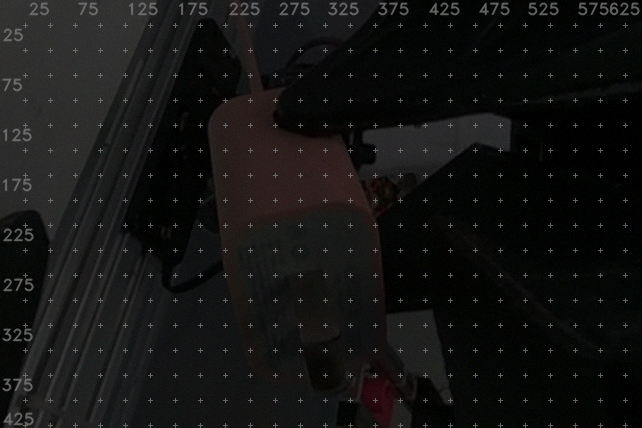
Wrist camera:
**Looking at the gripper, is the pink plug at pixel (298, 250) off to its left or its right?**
Right.

